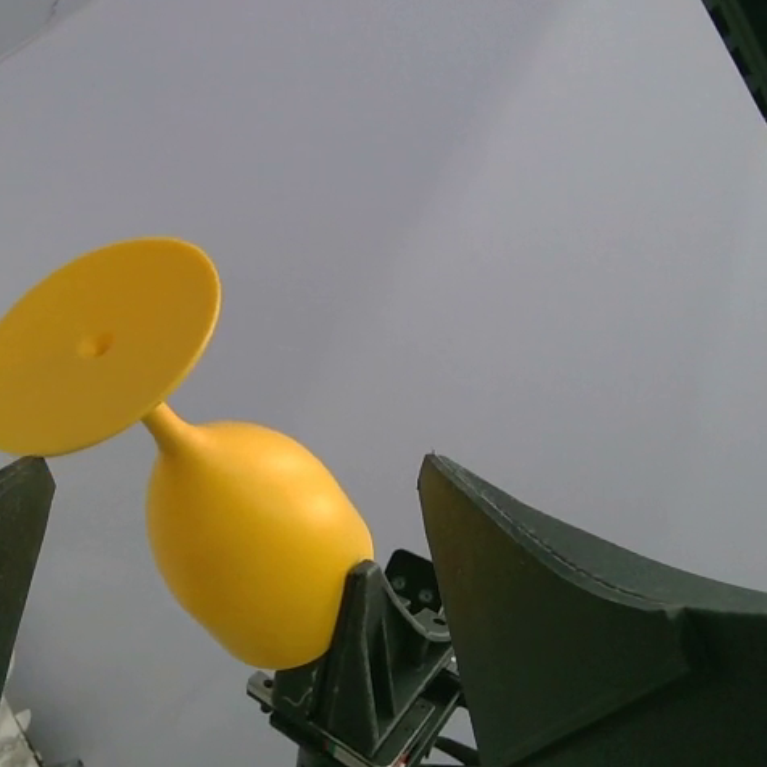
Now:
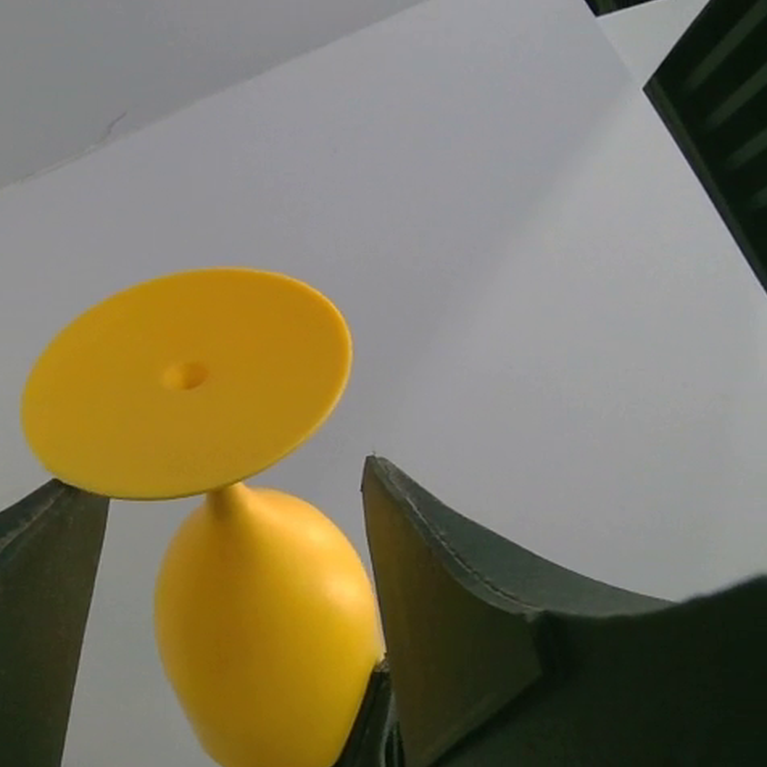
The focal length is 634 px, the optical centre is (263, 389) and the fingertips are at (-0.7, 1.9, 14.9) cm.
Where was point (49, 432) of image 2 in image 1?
out of view
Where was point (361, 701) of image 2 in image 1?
[341, 598]
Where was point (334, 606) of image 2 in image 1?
[300, 520]
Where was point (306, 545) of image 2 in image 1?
[266, 468]
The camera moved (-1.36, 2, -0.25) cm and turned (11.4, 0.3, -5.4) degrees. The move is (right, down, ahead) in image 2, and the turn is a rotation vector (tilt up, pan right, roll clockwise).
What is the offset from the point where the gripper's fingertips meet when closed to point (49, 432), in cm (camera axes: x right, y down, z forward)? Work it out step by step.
Match in image 1: out of view, so can't triangulate
Depth by eye ≈ 13.4 cm
Right of the camera = (x − centre x) × depth ÷ focal length = (49 − 263) × 13.4 ÷ 634 = -4.5 cm
Down from the camera = (y − centre y) × depth ÷ focal length = (432 − 389) × 13.4 ÷ 634 = 0.9 cm
Offset = (right, down, depth) − fingertips = (-4.5, 0.9, 13.4) − (-0.7, 1.9, 14.9) = (-3.8, -1.0, -1.5) cm
Between the fingers? maybe
